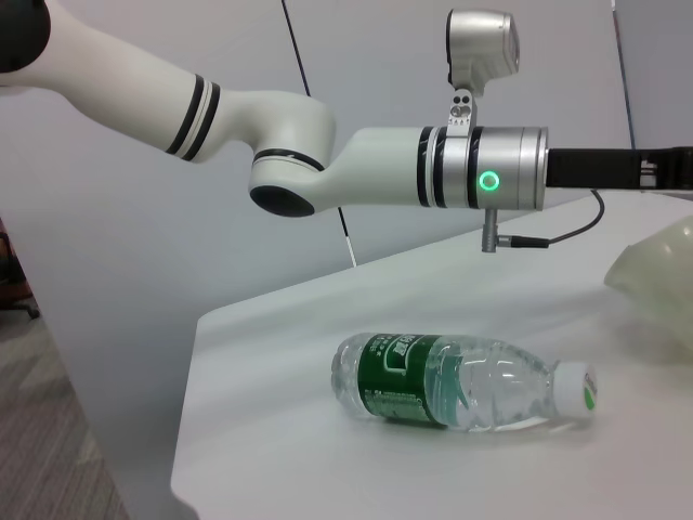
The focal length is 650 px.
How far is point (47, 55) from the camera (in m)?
0.43
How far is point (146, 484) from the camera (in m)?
0.91
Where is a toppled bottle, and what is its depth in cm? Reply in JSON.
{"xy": [460, 381], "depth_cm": 41.3}
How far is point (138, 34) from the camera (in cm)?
75.9
